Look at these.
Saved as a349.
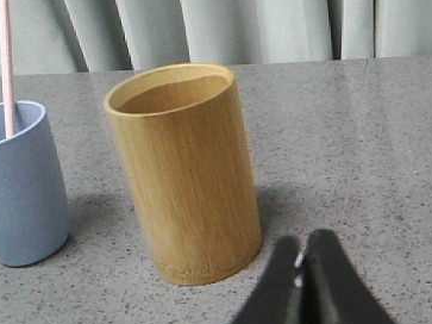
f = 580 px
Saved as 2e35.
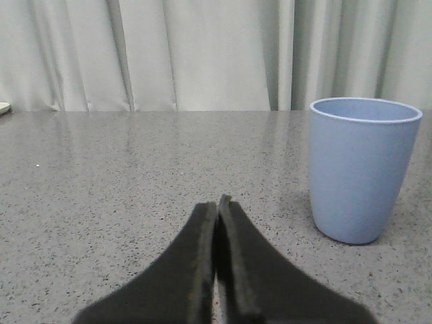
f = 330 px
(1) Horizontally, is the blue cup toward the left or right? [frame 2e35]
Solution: right
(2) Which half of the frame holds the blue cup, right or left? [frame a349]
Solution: left
